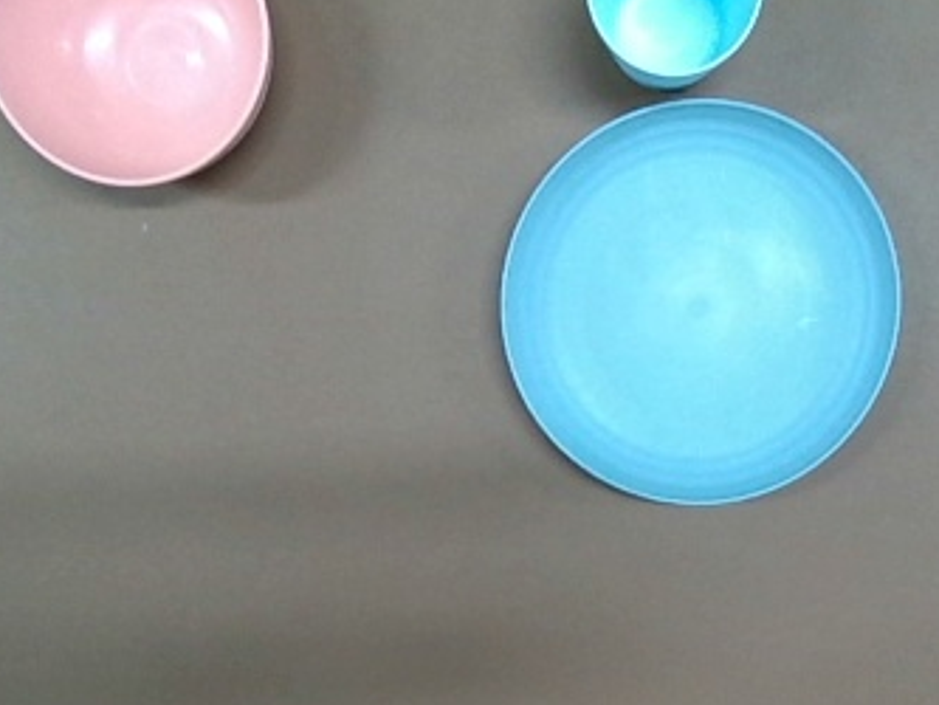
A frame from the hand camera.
How far away from the viewer does the blue plate at 700,300 sit? Give it in metres. A rough figure will do. 0.56 m
Ignore everything else; how wide is the blue plate at 700,300? Give it in metres. A rough figure will do. 0.20 m
